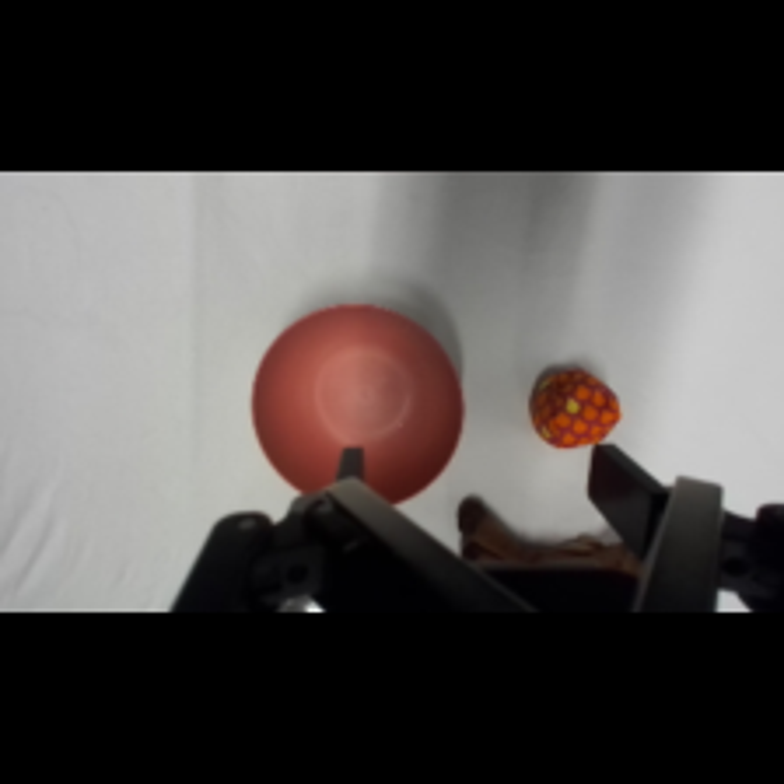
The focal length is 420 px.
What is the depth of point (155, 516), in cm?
44.3
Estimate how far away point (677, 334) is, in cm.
37.2
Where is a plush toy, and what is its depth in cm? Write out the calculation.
Location: (568, 411)
Edge pixels: (577, 372), (577, 446)
Size in pixels = 446 - 372 = 74 px
Actual size: about 6.0 cm
Distance = focal length * actual size / size in pixels = 420 * 6.0 / 74 = 34.1 cm
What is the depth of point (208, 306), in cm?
39.0
